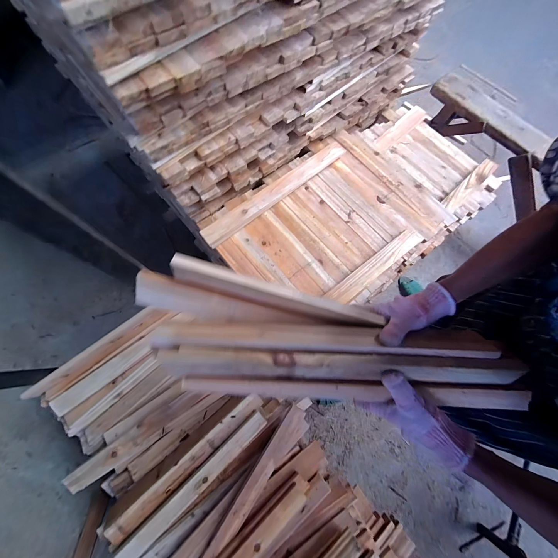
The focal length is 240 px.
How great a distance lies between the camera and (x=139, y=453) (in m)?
0.701

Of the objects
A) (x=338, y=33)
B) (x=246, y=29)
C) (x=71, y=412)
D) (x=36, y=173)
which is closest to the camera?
(x=246, y=29)

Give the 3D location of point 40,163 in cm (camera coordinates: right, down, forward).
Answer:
(-125.6, -60.6, 125.9)

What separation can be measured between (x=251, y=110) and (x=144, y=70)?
0.249m

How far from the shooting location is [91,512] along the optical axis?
0.873m

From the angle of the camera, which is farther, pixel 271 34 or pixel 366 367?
pixel 271 34

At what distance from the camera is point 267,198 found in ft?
2.351

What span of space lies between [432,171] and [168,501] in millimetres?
1339

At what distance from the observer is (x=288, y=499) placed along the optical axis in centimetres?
67.3

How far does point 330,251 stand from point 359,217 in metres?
0.155

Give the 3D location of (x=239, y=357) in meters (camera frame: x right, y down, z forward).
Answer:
(-0.055, 0.111, 0.339)

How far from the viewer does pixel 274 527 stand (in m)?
0.647

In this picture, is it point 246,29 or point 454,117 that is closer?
point 246,29

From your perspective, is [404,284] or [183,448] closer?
[183,448]

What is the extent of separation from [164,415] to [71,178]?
4.327ft

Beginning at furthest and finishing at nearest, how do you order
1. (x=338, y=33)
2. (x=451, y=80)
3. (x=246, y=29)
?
(x=451, y=80)
(x=338, y=33)
(x=246, y=29)

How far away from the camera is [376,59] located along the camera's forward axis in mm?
743

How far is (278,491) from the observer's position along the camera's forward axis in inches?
26.74

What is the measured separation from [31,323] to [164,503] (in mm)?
970

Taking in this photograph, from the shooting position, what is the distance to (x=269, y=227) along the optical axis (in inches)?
28.82

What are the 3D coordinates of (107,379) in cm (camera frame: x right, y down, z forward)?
(-51.1, 29.9, 71.2)

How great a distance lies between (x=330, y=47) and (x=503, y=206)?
136.0cm

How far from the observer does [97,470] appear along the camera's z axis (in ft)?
2.175
